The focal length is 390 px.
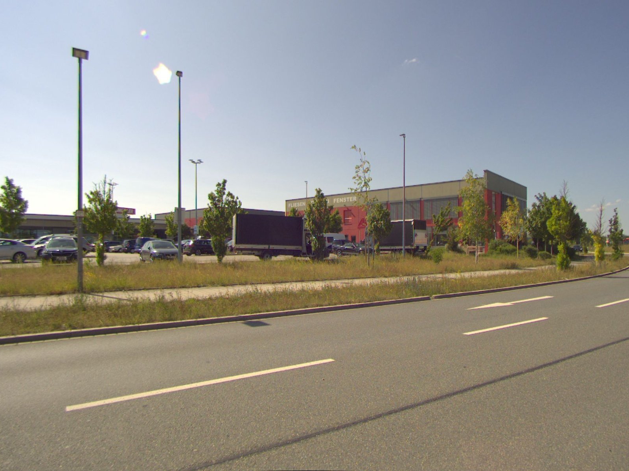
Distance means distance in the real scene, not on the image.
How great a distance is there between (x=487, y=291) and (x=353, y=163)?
34.4ft

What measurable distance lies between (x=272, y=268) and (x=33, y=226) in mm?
72307

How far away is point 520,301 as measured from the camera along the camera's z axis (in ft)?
35.8

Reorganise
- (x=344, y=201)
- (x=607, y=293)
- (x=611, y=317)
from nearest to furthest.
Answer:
1. (x=611, y=317)
2. (x=607, y=293)
3. (x=344, y=201)

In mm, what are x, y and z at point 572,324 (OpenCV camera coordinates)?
(4860, 1617, 7366)

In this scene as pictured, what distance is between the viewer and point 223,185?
22430mm

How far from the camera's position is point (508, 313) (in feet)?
28.6

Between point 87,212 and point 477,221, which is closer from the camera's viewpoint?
point 87,212

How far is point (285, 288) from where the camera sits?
12084mm

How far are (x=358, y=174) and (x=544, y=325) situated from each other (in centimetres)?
1527

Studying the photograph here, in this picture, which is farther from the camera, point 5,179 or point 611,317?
point 5,179

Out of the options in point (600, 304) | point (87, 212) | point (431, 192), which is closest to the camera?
point (600, 304)

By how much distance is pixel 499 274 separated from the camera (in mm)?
18125

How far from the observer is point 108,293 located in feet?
37.0

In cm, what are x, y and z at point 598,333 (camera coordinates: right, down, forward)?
(484, 161, 667)

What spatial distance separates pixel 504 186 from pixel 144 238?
54315mm

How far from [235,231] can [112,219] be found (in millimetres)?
9617

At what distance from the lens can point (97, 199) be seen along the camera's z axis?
19017 millimetres

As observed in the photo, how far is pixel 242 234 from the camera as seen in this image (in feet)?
91.3

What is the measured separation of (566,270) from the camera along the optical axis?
21318 millimetres

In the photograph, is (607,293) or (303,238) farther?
(303,238)

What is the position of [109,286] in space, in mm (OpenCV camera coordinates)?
(-6555, 1581, 12269)

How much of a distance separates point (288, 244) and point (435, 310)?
20.2 meters
